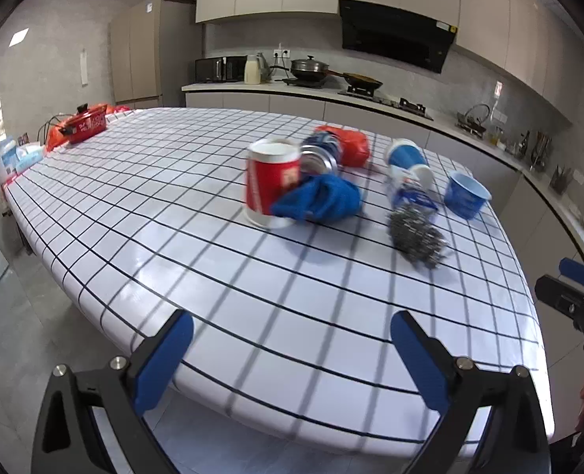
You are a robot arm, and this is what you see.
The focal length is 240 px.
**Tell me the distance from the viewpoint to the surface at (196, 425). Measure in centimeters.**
66.7 cm

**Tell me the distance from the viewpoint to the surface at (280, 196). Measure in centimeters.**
24.1 cm

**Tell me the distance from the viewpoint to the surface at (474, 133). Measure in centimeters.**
137.4 cm

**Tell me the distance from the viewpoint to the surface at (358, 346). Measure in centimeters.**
16.3 cm

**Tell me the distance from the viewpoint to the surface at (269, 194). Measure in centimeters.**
23.9 cm

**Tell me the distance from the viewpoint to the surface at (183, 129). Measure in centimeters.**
51.9 cm

